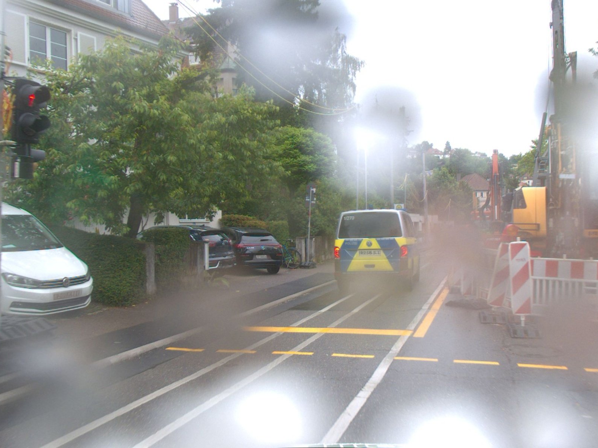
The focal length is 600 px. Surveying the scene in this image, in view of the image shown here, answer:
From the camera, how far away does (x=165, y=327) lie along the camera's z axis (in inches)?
374

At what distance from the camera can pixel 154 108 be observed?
10886 mm

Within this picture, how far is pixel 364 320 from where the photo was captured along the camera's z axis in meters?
10.0

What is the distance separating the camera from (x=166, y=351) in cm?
777

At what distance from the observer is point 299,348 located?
776 centimetres

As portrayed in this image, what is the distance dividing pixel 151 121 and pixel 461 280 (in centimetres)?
788

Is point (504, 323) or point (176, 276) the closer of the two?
point (504, 323)

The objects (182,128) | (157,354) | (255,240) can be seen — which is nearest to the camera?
(157,354)

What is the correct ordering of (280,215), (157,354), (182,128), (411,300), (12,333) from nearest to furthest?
(12,333) → (157,354) → (182,128) → (411,300) → (280,215)

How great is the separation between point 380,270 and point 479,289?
2.49 metres

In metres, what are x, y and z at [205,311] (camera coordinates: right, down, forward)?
(-1.75, 1.56, 11.34)

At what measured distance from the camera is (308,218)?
25.0 m

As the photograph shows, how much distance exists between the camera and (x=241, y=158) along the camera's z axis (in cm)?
1325

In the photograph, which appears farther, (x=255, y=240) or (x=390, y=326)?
(x=255, y=240)

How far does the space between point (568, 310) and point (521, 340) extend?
1.45 metres

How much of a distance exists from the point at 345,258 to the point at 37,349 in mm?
8356

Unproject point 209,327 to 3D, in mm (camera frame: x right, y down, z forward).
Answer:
(-1410, 1553, 9603)

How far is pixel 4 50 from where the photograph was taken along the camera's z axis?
6.53 metres

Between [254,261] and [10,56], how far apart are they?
13.1 m

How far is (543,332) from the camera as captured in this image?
8.98m

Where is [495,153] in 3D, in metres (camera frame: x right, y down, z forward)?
(6.63, -2.27, 20.06)

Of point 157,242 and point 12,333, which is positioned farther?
point 157,242

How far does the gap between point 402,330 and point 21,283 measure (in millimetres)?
5876
